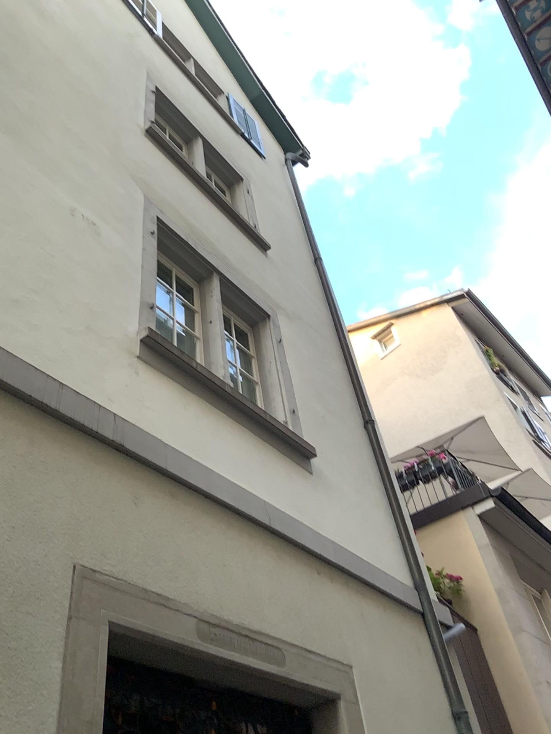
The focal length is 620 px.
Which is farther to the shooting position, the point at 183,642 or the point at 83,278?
the point at 83,278

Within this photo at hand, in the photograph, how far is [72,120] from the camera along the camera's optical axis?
4.49 m

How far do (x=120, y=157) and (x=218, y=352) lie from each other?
1722 mm

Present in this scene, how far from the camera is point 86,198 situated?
4082mm

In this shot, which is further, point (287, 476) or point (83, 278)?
point (287, 476)

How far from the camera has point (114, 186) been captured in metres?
4.52

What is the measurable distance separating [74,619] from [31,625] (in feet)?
0.61

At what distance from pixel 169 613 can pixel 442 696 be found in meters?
2.72

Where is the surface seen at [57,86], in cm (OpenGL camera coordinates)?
(-164, 209, -460)

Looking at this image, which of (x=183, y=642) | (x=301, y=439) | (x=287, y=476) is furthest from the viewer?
(x=301, y=439)

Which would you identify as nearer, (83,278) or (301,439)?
(83,278)

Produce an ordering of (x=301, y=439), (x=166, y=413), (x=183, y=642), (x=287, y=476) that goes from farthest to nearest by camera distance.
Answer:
1. (x=301, y=439)
2. (x=287, y=476)
3. (x=166, y=413)
4. (x=183, y=642)

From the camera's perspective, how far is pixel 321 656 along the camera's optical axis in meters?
3.44

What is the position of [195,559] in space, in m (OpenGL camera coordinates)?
(-0.40, -0.95, -3.01)

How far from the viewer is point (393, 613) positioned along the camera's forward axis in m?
4.45

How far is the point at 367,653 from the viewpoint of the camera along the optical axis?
12.7 ft

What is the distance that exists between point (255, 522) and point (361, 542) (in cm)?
169

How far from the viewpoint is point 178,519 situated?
3.06 m

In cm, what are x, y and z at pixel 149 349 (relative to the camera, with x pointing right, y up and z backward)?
(-76, 9, -368)

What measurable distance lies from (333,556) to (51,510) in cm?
216

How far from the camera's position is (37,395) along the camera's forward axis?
8.75 feet

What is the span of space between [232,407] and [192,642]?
1.75 metres

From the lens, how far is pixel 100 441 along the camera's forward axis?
289 cm
